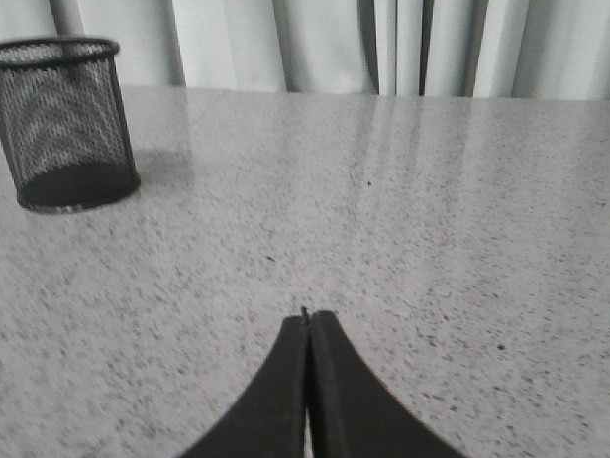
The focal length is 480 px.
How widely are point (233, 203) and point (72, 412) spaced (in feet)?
0.58

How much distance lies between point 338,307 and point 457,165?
0.21 meters

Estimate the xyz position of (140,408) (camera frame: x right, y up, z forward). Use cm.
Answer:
(-6.3, -6.8, 18.9)

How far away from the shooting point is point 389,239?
0.29 m

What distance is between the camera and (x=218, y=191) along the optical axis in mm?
352

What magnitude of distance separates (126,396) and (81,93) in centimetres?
19.0

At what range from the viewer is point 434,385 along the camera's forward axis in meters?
0.20

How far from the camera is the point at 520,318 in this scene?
0.23 m

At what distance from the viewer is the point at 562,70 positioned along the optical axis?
1.808ft

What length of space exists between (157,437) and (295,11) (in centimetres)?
53.8

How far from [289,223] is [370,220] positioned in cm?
5.3

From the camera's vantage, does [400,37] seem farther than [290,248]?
Yes

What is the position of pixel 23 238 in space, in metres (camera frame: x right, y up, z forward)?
(-0.170, -0.006, 0.298)

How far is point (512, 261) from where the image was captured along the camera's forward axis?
0.884 ft

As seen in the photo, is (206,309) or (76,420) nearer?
(76,420)

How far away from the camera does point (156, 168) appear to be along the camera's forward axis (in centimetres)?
39.1

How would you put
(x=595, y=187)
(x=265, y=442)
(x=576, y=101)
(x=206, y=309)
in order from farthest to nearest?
(x=576, y=101) → (x=595, y=187) → (x=206, y=309) → (x=265, y=442)

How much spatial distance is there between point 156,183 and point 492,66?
412mm

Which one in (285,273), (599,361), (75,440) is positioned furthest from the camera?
(285,273)

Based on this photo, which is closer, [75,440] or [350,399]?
[350,399]

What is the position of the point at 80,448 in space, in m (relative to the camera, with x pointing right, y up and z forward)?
(-0.079, -0.077, 0.175)

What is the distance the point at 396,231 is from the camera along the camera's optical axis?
0.983ft

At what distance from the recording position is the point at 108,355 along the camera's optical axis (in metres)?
0.21
